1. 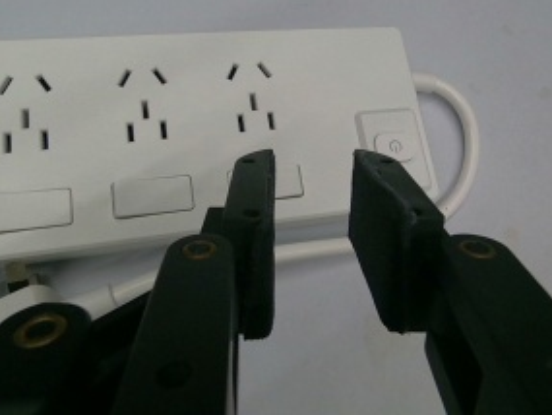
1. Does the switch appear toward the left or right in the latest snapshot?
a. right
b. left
b. left
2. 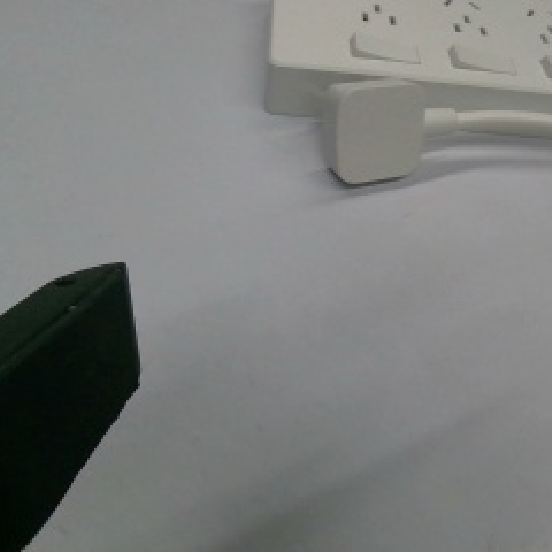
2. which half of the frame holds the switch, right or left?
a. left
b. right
b. right
